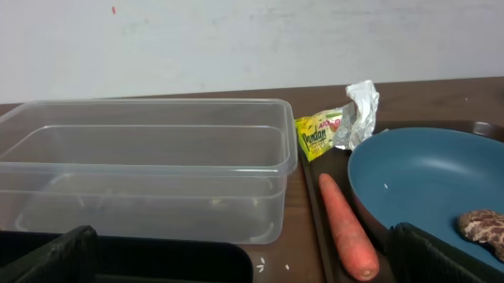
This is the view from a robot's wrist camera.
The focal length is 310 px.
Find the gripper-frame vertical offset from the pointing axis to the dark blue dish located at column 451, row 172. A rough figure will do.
Down by 124 mm
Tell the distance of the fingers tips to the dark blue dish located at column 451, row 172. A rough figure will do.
About 350 mm
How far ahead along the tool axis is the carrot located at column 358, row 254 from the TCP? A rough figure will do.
About 105 mm
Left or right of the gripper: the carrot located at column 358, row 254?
Right
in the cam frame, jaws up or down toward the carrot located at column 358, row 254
Down
